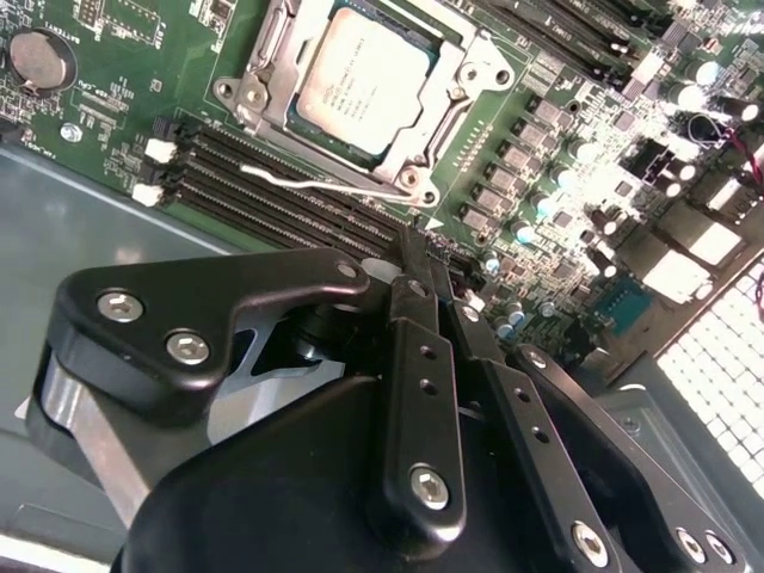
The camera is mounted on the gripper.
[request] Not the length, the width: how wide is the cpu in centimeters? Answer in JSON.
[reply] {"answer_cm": 4.4}
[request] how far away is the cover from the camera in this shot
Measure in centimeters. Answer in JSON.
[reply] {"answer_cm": 17.6}
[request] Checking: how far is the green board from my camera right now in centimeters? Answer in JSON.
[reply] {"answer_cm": 19.1}
